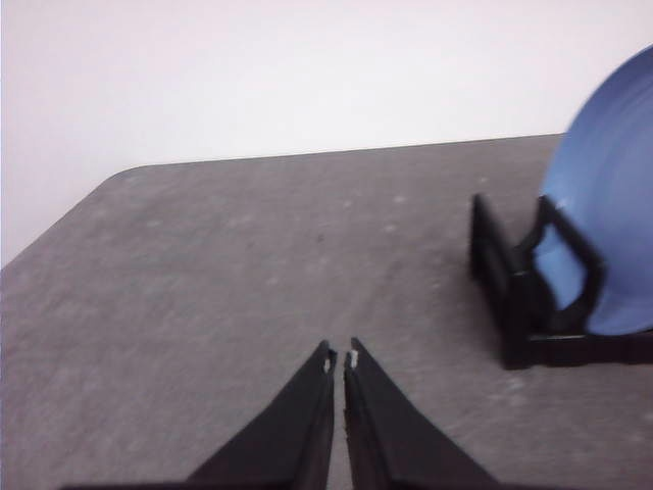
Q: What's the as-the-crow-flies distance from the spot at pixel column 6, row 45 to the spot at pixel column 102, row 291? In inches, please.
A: ~19.1 inches
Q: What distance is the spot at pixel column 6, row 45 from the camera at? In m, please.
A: Its depth is about 0.680 metres.
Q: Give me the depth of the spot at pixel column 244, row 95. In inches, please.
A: It's 27.8 inches away.
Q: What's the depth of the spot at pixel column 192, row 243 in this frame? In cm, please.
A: I'd say 52.0 centimetres.
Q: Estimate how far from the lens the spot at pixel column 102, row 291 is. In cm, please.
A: It's 45.1 centimetres away.
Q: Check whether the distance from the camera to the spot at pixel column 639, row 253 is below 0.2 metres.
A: no
